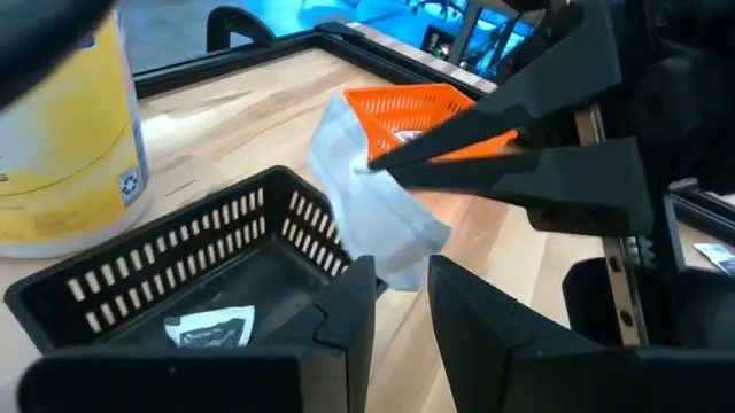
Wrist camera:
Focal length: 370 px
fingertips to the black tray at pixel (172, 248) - 16.0 cm.
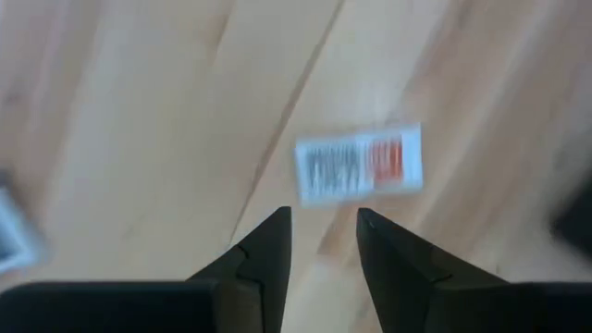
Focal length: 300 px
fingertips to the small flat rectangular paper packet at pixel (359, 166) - 5.2 cm.
